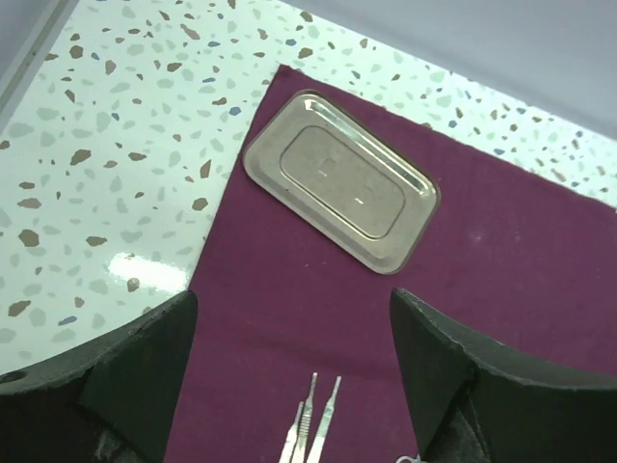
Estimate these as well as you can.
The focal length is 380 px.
Q1. Let me know the depth of point (x=381, y=226).
A1. 490 mm.

Q2. Is it point (x=446, y=106) or point (x=419, y=328) that's farther from the camera?
A2. Point (x=446, y=106).

Q3. Need depth of point (x=277, y=405) from the camera.
A3. 400 mm.

Q4. Now determine: point (x=102, y=379) or point (x=573, y=313), which is farther from the camera?
A4. Point (x=573, y=313).

Q5. Estimate the distance between the camera and point (x=570, y=18).
A5. 500 mm.

